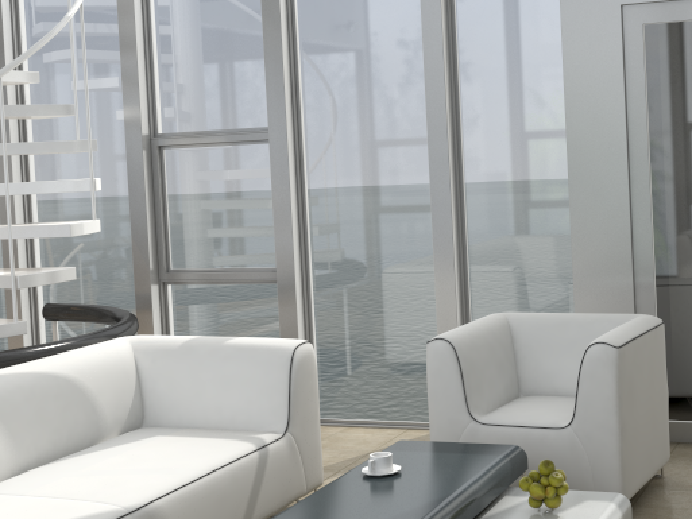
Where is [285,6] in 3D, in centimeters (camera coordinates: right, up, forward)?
(-32, 135, 638)

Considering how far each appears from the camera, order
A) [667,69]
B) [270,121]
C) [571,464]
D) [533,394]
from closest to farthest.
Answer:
[571,464], [533,394], [667,69], [270,121]

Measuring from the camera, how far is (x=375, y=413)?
645 cm

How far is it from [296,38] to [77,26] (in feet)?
4.69

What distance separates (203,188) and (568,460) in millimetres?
3001

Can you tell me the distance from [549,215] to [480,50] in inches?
35.6

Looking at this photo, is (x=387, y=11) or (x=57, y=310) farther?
(x=57, y=310)

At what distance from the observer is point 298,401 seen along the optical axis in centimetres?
486

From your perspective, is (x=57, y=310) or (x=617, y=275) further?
(x=57, y=310)

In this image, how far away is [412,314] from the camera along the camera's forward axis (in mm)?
6296

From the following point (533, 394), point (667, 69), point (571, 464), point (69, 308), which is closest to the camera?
point (571, 464)

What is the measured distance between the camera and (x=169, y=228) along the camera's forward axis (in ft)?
22.6

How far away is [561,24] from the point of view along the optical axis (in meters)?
5.67

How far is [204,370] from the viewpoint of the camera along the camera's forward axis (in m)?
5.01

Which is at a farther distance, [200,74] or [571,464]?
[200,74]

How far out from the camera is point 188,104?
6.77 m

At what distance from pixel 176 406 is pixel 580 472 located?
1676 mm

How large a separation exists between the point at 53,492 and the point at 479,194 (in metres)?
2.79

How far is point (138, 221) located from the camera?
6.85 m

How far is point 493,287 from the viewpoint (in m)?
6.09

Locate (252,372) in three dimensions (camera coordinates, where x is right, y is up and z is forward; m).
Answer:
(-0.37, -0.45, 4.90)

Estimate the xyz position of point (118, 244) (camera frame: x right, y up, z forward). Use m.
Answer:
(-1.31, 0.09, 7.07)

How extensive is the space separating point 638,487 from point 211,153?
3.20 meters
